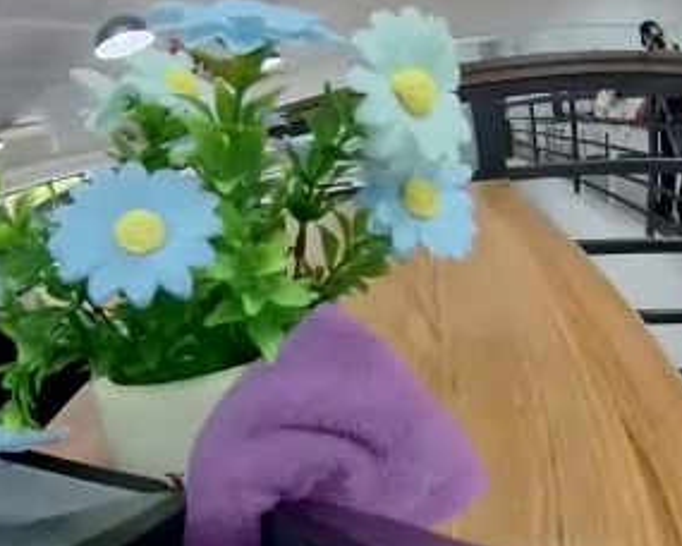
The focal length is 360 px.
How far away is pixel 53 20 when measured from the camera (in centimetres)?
295.4

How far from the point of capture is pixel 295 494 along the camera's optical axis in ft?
0.30

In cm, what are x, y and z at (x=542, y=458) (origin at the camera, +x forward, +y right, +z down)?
(14.4, 9.1, 7.5)

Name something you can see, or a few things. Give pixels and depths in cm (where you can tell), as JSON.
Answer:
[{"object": "small white pot", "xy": [139, 422]}, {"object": "folded purple cloth", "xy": [319, 432], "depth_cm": 10.2}]

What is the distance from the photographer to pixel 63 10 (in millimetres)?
2935

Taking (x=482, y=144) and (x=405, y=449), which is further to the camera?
(x=482, y=144)

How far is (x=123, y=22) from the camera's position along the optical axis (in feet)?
7.52

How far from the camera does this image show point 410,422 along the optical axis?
0.378ft

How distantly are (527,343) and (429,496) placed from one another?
14.1 cm

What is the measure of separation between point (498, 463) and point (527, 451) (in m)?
0.01

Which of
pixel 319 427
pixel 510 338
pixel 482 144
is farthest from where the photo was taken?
pixel 482 144

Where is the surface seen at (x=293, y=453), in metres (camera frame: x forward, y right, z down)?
(0.094, -0.012, 0.051)

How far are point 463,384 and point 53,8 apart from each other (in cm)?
504.5

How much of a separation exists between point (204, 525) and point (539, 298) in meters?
0.27

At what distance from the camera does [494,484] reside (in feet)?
0.45

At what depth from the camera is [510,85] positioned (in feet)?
2.22

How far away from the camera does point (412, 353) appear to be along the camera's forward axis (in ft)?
0.75
